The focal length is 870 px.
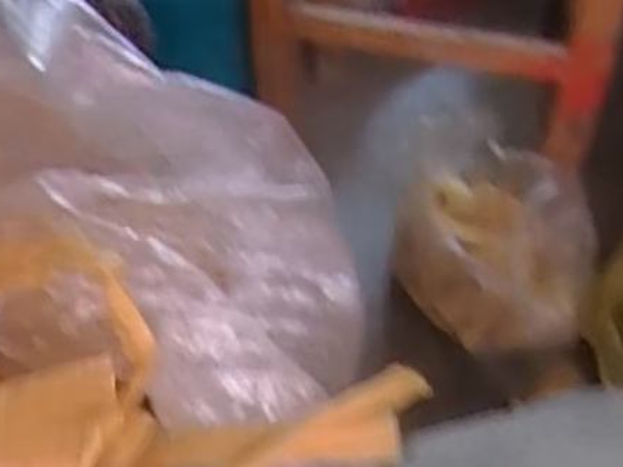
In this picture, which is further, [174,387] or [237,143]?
[237,143]

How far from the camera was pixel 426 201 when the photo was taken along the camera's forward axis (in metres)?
0.83

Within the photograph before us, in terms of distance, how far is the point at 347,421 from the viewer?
37.3 cm

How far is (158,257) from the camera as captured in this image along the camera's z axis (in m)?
0.38

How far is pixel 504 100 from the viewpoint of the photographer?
3.163ft

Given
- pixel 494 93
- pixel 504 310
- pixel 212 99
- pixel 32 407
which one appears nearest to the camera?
pixel 32 407

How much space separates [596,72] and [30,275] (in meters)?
0.55

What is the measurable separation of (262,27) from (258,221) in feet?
1.65

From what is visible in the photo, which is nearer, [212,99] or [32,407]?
[32,407]

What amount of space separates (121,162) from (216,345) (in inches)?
4.98

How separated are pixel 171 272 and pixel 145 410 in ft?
0.20

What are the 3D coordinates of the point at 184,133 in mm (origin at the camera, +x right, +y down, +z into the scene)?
(-65, -51, 445)

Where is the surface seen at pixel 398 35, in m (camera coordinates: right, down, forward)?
(0.077, -0.174, 0.761)

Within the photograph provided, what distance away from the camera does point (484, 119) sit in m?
0.98

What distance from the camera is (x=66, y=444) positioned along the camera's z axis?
13.16 inches

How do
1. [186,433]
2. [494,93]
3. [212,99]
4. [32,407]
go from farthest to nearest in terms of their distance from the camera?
[494,93] > [212,99] > [186,433] > [32,407]

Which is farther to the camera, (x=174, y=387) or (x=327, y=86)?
(x=327, y=86)

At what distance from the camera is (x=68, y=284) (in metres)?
0.37

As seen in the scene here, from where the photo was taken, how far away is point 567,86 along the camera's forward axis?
30.33 inches

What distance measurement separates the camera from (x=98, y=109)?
42.9cm

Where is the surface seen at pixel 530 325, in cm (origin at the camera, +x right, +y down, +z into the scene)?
(18.5, 7.8, 73.1)

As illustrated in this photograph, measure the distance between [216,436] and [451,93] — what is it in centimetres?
77.2

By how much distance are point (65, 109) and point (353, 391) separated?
0.644ft
